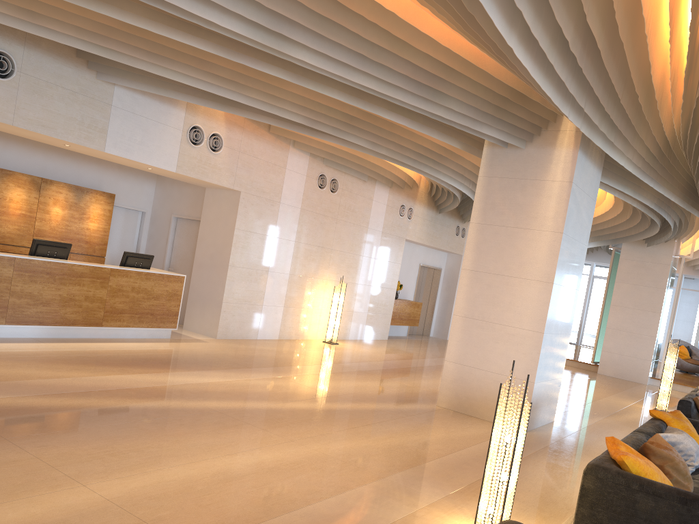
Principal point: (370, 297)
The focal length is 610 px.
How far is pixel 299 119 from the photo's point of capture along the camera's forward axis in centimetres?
846

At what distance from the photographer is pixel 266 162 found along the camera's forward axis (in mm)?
10832

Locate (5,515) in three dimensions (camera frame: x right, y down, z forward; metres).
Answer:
(-1.95, 1.17, 3.24)

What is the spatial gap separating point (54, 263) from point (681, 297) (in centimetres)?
2101

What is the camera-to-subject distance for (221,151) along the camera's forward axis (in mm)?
9945

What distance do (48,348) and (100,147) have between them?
2785 mm

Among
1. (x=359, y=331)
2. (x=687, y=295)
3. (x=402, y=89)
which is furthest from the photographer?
(x=687, y=295)

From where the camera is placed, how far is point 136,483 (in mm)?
3943

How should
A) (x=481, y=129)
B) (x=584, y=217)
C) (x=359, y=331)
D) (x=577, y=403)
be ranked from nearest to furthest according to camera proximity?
(x=481, y=129) → (x=584, y=217) → (x=577, y=403) → (x=359, y=331)

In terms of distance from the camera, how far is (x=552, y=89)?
5614 millimetres

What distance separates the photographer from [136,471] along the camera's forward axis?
4146mm

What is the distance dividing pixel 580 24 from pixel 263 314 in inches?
312

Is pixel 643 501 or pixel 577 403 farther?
pixel 577 403

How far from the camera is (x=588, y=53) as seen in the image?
531 cm

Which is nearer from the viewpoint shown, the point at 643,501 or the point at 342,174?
the point at 643,501

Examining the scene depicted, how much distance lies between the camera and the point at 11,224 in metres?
9.55

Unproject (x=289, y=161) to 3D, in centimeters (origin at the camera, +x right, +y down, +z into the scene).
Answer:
(-152, -253, 1131)

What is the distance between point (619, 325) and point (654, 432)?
10894mm

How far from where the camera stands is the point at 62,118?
773 centimetres

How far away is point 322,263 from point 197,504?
9097mm

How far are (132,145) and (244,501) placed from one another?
6342 millimetres

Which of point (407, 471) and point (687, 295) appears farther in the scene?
point (687, 295)

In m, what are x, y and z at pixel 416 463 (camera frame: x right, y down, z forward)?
(0.41, 1.50, 5.43)
